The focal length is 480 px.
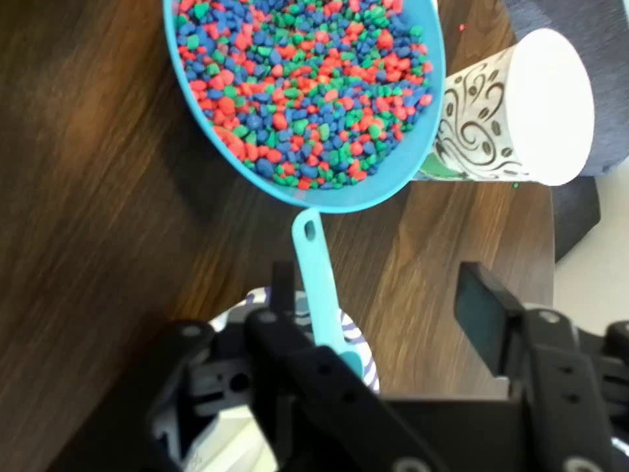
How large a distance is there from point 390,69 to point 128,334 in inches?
8.33

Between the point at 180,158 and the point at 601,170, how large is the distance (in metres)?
1.442

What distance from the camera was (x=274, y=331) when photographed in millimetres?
116

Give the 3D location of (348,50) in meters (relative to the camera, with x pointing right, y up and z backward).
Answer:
(0.020, 0.111, -0.291)

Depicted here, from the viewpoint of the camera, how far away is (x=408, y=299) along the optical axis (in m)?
0.374

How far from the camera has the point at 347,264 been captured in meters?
0.338

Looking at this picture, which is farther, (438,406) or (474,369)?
(474,369)

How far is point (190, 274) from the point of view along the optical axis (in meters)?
0.269

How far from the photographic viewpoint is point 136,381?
9.5 centimetres

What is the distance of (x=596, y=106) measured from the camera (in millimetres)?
1325

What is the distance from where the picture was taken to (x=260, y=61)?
272 millimetres

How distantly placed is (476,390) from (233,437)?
250 millimetres

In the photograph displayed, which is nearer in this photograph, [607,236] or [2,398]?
[2,398]

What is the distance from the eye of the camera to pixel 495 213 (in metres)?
0.438

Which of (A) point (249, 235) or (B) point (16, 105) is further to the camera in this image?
(A) point (249, 235)

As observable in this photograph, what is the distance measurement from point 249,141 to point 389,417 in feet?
0.634

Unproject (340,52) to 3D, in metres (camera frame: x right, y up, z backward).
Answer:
(0.015, 0.110, -0.290)

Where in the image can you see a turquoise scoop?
(318, 281)
